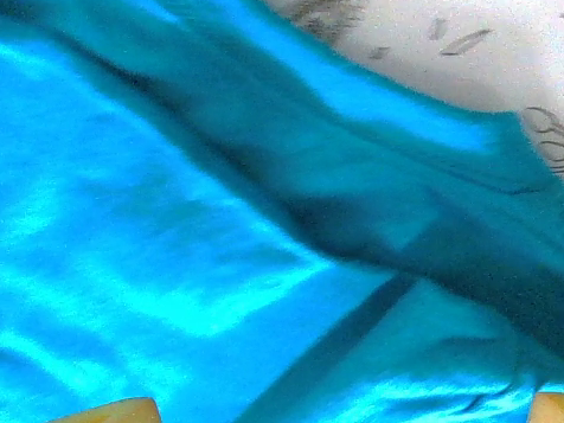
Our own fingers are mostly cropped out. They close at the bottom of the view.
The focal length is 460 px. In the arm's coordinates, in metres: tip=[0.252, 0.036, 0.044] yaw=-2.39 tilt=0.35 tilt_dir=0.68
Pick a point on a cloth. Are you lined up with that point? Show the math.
Cloth: pixel (343, 273)
Spot straight below the gripper: (375, 353)
Error right in the image ≈ -0.010 m
Error up in the image ≈ 0.017 m
Image right, in the arm's axes = (cos(yaw), sin(yaw)) = (cos(-2.39), sin(-2.39)) = (-0.731, -0.683)
Image up, in the arm's axes = (-sin(yaw), cos(yaw)) = (0.683, -0.731)
Move = error right · image right + error up · image up = -0.010 · (-0.731, -0.683) + 0.017 · (0.683, -0.731) = (0.019, -0.006) m
New position = tip + move = (0.252, 0.036) + (0.019, -0.006) = (0.271, 0.030) m
Length of the move = √(0.019² + (-0.006)²) = 0.01992 m
Lined up (within 0.02 m)? 0.01992 < 0.02, so yes
